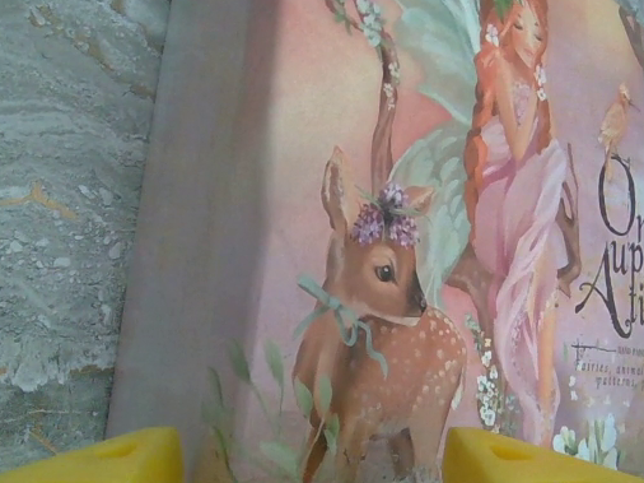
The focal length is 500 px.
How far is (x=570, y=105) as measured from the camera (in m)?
0.153

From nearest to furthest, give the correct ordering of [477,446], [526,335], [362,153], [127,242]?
[477,446]
[362,153]
[526,335]
[127,242]

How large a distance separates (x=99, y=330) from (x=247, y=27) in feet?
0.320

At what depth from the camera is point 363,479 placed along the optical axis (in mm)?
92

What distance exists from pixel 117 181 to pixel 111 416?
0.071 meters

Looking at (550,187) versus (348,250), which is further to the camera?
(550,187)

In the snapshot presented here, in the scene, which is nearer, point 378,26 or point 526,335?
point 378,26

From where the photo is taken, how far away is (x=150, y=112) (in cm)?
16.4

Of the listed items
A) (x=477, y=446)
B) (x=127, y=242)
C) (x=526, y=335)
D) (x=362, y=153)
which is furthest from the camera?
(x=127, y=242)

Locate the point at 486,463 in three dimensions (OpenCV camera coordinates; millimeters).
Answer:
(24, 33, 73)

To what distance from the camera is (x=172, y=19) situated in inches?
6.46

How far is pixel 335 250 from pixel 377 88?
1.42 inches

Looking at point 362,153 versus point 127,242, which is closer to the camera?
point 362,153

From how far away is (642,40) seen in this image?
190 millimetres

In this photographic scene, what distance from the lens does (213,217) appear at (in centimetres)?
10.1

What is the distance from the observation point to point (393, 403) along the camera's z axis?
98 mm

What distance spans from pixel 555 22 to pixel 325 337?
0.124 metres

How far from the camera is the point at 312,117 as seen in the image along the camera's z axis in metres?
0.094

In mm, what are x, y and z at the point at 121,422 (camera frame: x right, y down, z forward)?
(-54, 48, 129)

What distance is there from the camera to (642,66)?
0.188 metres

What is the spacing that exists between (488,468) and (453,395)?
0.123 ft

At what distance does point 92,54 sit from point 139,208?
1.97 inches

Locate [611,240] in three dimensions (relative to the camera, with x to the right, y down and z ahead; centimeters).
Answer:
(9.2, 0.0, 16.2)
